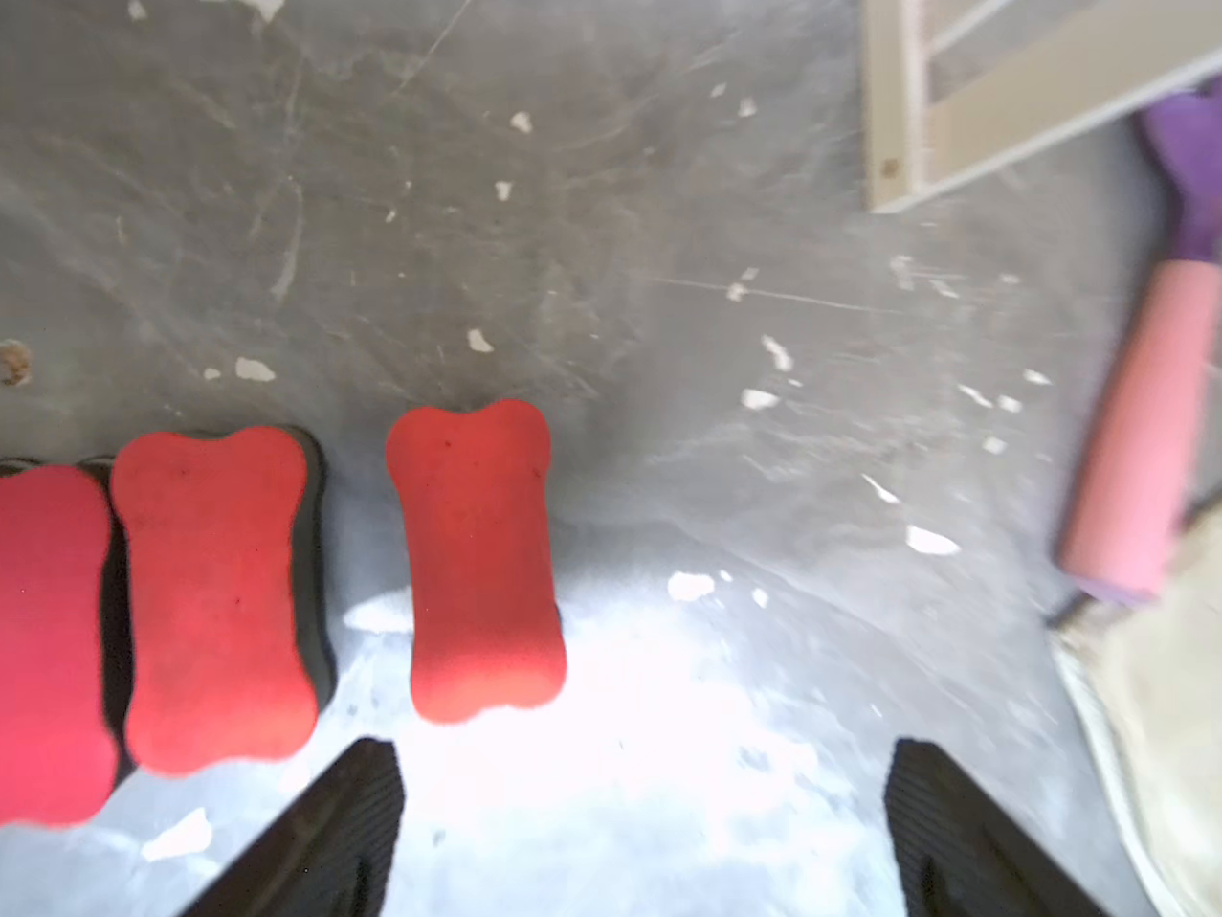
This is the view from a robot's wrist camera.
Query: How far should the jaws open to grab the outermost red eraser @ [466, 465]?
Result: Approx. 0.033 m.
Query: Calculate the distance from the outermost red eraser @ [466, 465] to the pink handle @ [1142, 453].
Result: Approx. 0.203 m.
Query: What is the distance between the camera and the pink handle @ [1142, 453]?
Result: Approx. 0.198 m.
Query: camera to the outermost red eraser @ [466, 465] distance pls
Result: Approx. 0.152 m.
